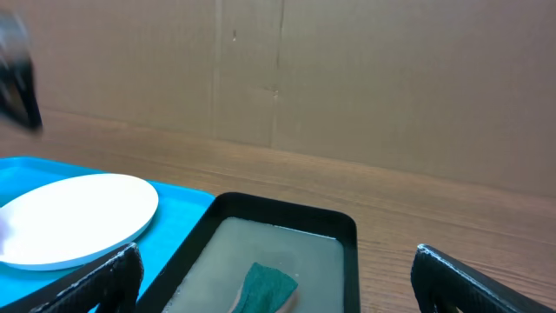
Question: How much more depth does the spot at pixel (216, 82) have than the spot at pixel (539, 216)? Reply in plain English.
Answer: 15.5 centimeters more distance.

